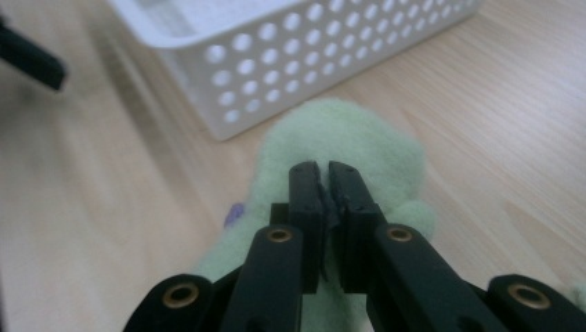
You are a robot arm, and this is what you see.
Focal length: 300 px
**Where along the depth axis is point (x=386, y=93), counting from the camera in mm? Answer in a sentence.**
The camera is 222 millimetres from point (x=386, y=93).

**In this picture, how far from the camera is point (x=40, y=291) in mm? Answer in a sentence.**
It's about 156 millimetres away.

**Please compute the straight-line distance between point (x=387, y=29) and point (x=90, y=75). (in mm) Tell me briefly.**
About 234 millimetres apart.

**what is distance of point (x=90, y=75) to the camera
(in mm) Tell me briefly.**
About 243 millimetres from the camera.

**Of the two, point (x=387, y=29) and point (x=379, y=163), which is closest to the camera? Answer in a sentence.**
Point (x=379, y=163) is nearer.

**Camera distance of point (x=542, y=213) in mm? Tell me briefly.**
Looks like 169 millimetres.

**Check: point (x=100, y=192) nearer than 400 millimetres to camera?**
Yes

